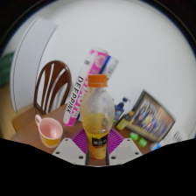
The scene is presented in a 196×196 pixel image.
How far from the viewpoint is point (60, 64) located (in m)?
0.571

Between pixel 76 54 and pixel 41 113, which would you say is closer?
pixel 76 54

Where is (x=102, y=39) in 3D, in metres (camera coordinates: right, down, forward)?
(0.039, -0.527, 0.547)

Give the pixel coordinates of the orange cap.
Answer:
(97, 81)

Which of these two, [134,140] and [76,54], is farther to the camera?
[76,54]

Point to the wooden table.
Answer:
[22,131]

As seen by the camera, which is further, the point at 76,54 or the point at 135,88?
the point at 76,54

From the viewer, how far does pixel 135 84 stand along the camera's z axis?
0.583m

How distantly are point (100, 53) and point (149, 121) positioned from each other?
0.667 meters

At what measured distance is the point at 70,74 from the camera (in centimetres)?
58.6

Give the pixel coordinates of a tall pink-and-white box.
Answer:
(88,79)

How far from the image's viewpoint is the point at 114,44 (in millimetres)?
539

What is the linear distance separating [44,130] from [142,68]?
75.7cm

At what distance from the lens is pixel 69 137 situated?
0.319 m

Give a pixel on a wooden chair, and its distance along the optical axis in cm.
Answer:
(53, 86), 63.5 cm

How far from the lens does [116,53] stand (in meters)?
0.559

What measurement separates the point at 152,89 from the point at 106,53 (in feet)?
1.811

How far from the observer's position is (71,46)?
25.05 inches

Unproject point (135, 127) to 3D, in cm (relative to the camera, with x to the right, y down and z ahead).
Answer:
(32.9, 26.6, 59.1)

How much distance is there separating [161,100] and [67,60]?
1.044 meters

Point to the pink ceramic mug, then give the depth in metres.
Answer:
(49, 131), 0.255 metres

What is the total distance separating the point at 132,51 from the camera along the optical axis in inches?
20.17

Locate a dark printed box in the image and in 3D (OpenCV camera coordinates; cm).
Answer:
(151, 118), at (47.5, 19.0, 55.2)
